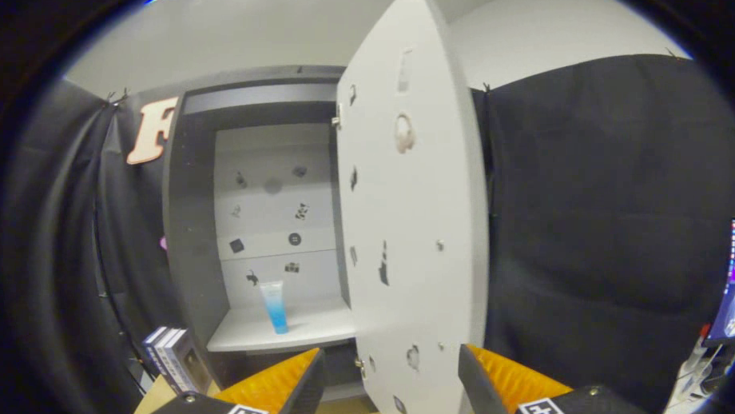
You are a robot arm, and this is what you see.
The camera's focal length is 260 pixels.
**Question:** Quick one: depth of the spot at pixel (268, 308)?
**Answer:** about 0.192 metres

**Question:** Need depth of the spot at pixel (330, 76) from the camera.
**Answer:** about 0.232 metres

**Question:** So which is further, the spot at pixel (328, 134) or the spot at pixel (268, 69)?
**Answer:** the spot at pixel (328, 134)

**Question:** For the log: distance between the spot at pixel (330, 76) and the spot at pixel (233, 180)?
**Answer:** about 0.167 metres

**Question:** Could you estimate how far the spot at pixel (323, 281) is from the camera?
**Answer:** about 0.290 metres

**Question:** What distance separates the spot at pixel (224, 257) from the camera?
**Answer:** about 0.262 metres

